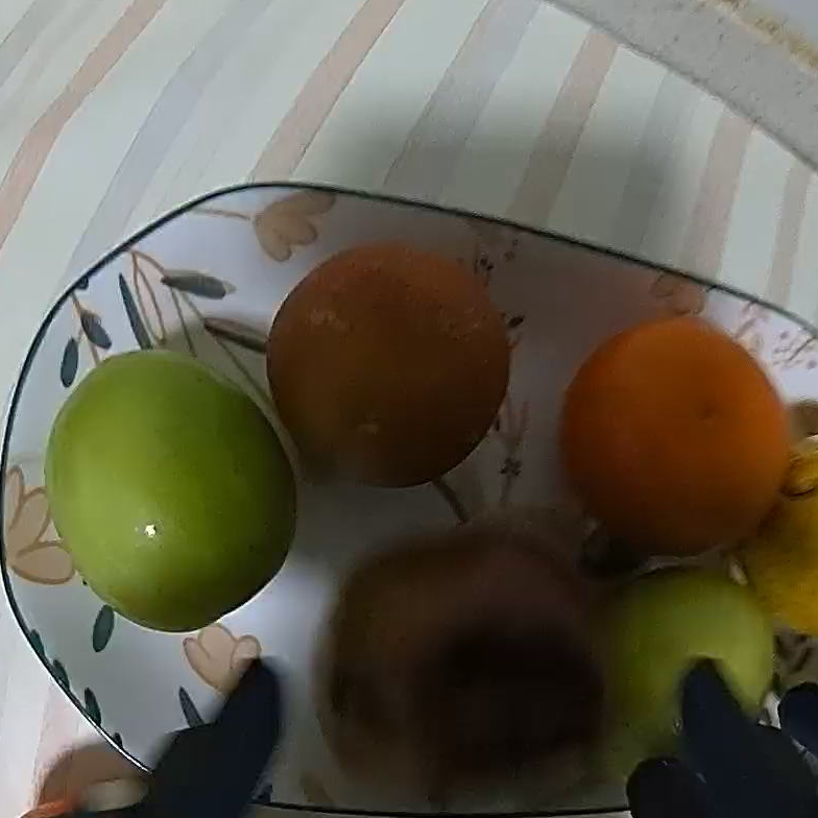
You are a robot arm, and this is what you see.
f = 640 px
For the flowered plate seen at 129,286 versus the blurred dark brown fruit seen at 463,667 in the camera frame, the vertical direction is up.
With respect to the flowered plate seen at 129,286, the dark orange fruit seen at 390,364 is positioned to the right in the frame.
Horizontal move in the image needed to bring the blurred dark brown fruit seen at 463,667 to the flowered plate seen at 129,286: left.
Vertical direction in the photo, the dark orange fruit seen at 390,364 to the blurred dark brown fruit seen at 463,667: down.
